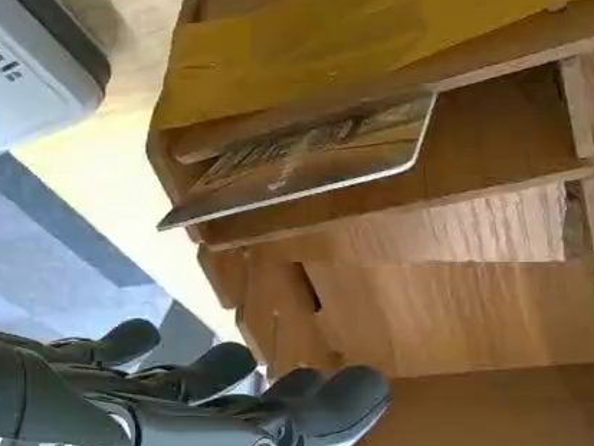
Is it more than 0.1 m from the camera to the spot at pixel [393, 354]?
Yes
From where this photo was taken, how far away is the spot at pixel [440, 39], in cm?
About 14.3 cm
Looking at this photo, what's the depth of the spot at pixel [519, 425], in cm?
About 23.6 cm
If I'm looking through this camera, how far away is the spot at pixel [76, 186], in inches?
About 11.8 in
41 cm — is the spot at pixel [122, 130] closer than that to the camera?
Yes
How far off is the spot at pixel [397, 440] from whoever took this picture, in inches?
About 9.8 in
